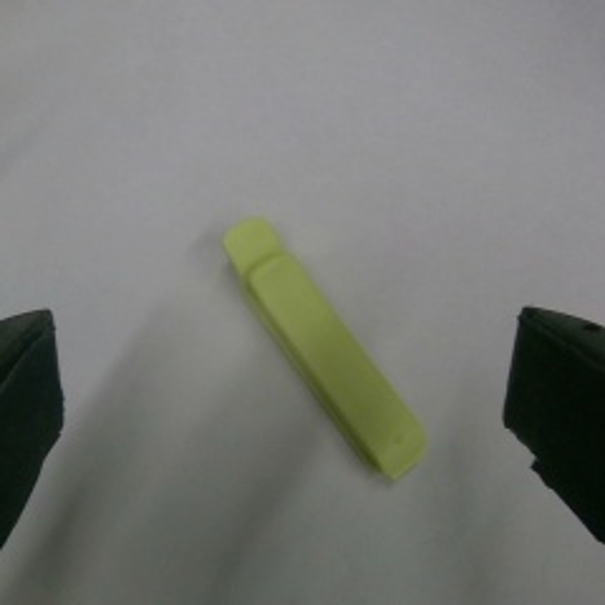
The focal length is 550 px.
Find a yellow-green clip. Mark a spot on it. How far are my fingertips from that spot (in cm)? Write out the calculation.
Where the fingertips would meet: at (276, 339), depth ≈ 11.4 cm
Yellow-green clip: at (321, 346), depth ≈ 12.5 cm
Ahead = object depth - fingertip depth = 12.5 - 11.4 = 1.1 cm
Right of the fingertips ≈ 1.1 cm
Down from the fingertips ≈ 0.3 cm
Straight-line distance = sqrt(ahead^2 + right^2 + down^2) = sqrt(1.1^2 + 1.1^2 + 0.3^2) = 1.6 cm
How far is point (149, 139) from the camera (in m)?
0.15
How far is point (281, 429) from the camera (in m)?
0.13
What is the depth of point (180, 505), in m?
0.12
